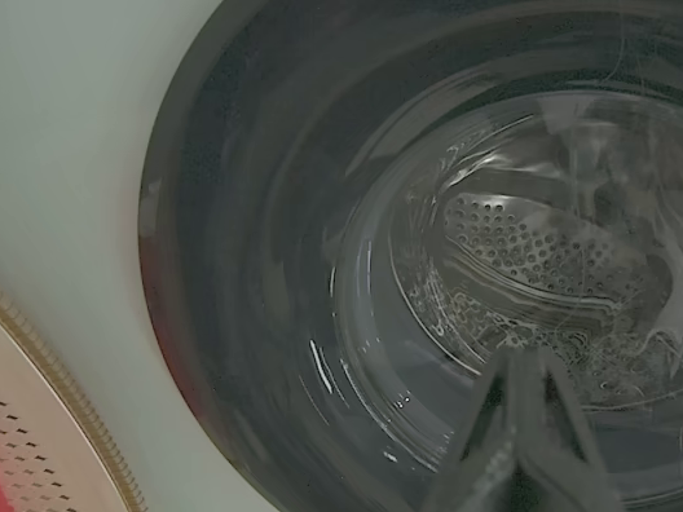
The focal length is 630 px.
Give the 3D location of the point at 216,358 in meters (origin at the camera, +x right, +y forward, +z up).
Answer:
(-0.070, 0.386, -0.060)

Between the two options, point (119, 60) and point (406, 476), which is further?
point (406, 476)

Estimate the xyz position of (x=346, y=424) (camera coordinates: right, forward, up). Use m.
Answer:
(0.002, 0.422, -0.112)

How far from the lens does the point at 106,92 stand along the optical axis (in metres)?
0.37

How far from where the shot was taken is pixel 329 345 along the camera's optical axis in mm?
400

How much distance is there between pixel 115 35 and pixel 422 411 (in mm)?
282

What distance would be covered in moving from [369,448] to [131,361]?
163 mm

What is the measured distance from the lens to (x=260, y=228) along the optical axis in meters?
0.35

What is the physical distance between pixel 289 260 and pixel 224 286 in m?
0.04

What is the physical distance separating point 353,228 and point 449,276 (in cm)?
7.6

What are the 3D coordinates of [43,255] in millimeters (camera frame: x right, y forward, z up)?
(-173, 432, -2)

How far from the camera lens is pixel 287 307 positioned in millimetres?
378

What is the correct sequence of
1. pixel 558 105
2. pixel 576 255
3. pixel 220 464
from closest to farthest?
pixel 558 105 < pixel 576 255 < pixel 220 464

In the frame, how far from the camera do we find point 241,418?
40.2 centimetres

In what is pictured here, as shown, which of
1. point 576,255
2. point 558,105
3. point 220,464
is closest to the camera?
point 558,105

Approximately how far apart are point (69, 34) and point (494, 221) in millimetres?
232

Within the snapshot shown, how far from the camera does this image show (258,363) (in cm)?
39.0

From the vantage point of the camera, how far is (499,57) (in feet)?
0.92

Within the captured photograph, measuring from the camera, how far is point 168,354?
1.266ft

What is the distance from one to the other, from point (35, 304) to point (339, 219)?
216 mm

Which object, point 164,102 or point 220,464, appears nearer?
point 164,102

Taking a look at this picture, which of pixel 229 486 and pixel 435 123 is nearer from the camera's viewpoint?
pixel 435 123

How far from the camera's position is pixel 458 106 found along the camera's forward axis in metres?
0.31
